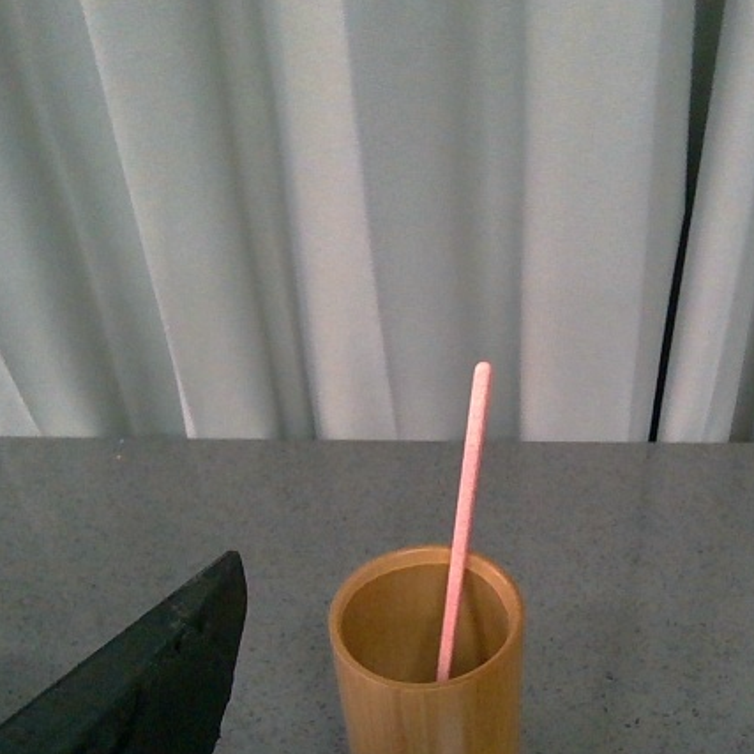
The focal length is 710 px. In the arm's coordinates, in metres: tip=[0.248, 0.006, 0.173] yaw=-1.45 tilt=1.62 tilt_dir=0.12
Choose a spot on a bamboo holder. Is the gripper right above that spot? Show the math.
Bamboo holder: pixel (429, 744)
Spot straight below the gripper: below the image
Gap right in the image ≈ -0.027 m
Gap up in the image ≈ 0.109 m
Image right, in the arm's axes = (cos(yaw), sin(yaw)) = (cos(-1.45), sin(-1.45)) = (0.121, -0.993)
Image up, in the arm's axes = (-sin(yaw), cos(yaw)) = (0.993, 0.121)
Move = gap right × image right + gap up × image up = -0.027 × (0.121, -0.993) + 0.109 × (0.993, 0.121) = (0.105, 0.040) m
Goal = tip + move = (0.248, 0.006) + (0.105, 0.040) = (0.353, 0.046) m
Length of the move = √(0.105² + 0.040²) = 0.112 m
Lined up (within 0.02 m)? 0.112 ≥ 0.02, so no
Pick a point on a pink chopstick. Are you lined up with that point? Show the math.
Pink chopstick: pixel (463, 514)
Spot straight below the gripper: below the image
Gap right in the image ≈ -0.012 m
Gap up in the image ≈ 0.176 m
Image right, in the arm's axes = (cos(yaw), sin(yaw)) = (cos(-1.45), sin(-1.45)) = (0.121, -0.993)
Image up, in the arm's axes = (-sin(yaw), cos(yaw)) = (0.993, 0.121)
Move = gap right × image right + gap up × image up = -0.012 × (0.121, -0.993) + 0.176 × (0.993, 0.121) = (0.173, 0.033) m
Goal = tip + move = (0.248, 0.006) + (0.173, 0.033) = (0.421, 0.039) m
Length of the move = √(0.173² + 0.033²) = 0.176 m
Lined up (within 0.02 m)? 0.176 ≥ 0.02, so no
